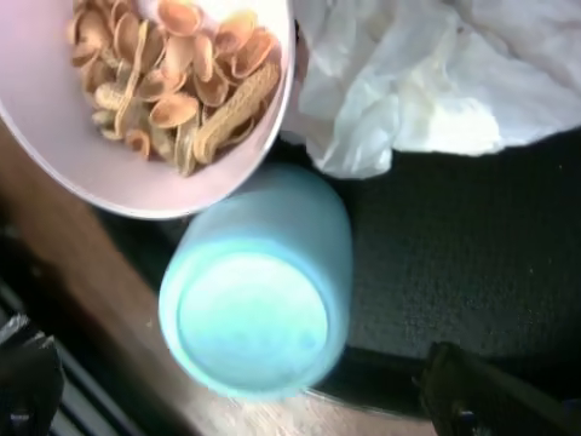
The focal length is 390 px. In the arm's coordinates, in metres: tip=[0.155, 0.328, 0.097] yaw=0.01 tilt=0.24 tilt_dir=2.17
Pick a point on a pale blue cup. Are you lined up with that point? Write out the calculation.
Pale blue cup: at (253, 308)
Spot straight below the gripper: (252, 322)
Gap right in the image ≈ 0.000 m
Gap up in the image ≈ 0.004 m
Image right, in the arm's axes = (cos(yaw), sin(yaw)) = (cos(0.01), sin(0.01)) = (1.000, 0.010)
Image up, in the arm's axes = (-sin(yaw), cos(yaw)) = (-0.010, 1.000)
Move = gap right * image right + gap up * image up = 0.000 * (1.000, 0.010) + 0.004 * (-0.010, 1.000) = (0.000, 0.004) m
Goal = tip + move = (0.155, 0.328) + (0.000, 0.004) = (0.155, 0.332) m
Distance to move = sqrt(0.000^2 + 0.004^2) = 0.004 m
Lined up (within 0.02 m)? 0.004 < 0.02, so yes
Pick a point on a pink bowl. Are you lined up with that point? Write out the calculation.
Pink bowl: at (53, 158)
Spot straight below the gripper: (252, 322)
Gap right in the image ≈ -0.086 m
Gap up in the image ≈ 0.042 m
Image right, in the arm's axes = (cos(yaw), sin(yaw)) = (cos(0.01), sin(0.01)) = (1.000, 0.010)
Image up, in the arm's axes = (-sin(yaw), cos(yaw)) = (-0.010, 1.000)
Move = gap right * image right + gap up * image up = -0.086 * (1.000, 0.010) + 0.042 * (-0.010, 1.000) = (-0.086, 0.041) m
Goal = tip + move = (0.155, 0.328) + (-0.086, 0.041) = (0.069, 0.369) m
Distance to move = sqrt((-0.086)^2 + 0.041^2) = 0.095 m
Lined up (within 0.02 m)? 0.095 >= 0.02, so no
